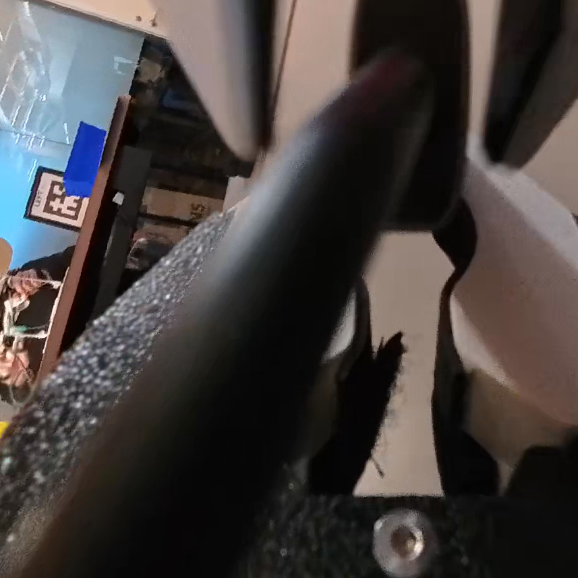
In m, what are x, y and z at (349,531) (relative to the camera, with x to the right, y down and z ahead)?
(0.007, 0.021, 0.057)

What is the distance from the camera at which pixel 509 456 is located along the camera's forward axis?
7.4 centimetres

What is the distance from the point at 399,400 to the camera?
216 millimetres

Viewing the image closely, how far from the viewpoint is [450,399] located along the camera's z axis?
0.259 feet

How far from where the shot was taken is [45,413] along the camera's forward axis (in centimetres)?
7.6

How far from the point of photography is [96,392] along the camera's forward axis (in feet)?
0.253

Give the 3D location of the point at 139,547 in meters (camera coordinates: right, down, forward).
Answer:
(-0.009, 0.017, 0.046)

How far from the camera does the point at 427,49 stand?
0.069 meters

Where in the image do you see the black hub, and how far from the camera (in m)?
(411, 23), 0.070 m

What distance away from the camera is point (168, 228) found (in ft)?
13.371

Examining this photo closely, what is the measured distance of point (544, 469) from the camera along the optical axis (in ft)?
0.196

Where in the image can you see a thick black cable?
(172,394)
